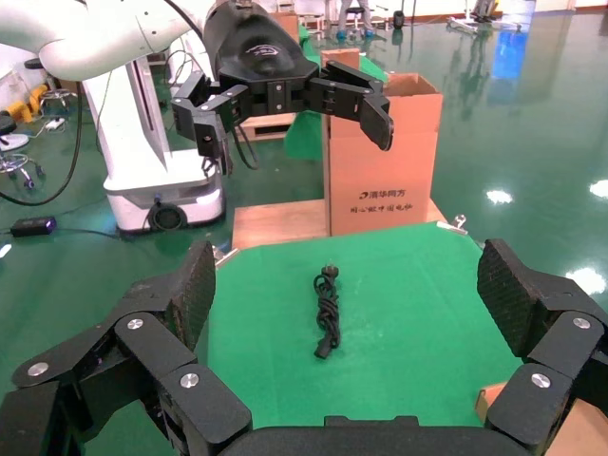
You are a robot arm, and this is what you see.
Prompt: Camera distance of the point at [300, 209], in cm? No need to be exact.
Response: I'd estimate 247 cm.

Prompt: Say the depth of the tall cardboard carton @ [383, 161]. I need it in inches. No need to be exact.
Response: It's 60 in away.

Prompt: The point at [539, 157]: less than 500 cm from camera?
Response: Yes.

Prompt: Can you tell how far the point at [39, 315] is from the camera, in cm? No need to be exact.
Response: I'd say 199 cm.

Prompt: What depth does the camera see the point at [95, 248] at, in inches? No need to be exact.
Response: Roughly 95 in from the viewpoint.

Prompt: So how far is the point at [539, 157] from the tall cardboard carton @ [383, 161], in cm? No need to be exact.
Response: I get 163 cm.

